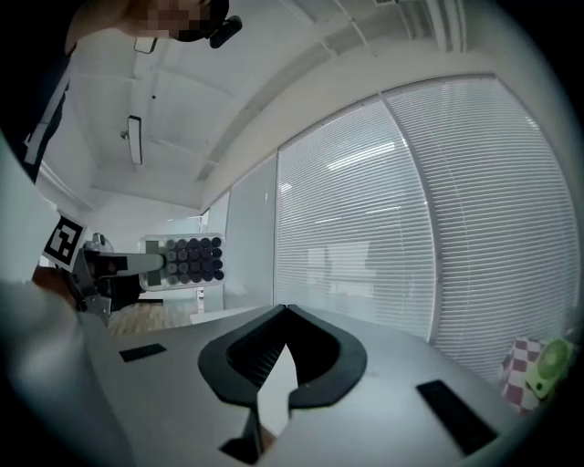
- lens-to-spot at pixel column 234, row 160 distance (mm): 1971
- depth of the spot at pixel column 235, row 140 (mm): 2154
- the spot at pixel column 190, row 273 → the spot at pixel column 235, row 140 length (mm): 2793
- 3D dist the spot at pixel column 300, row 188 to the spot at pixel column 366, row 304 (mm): 881
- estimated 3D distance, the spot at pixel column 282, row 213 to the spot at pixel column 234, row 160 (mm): 1581
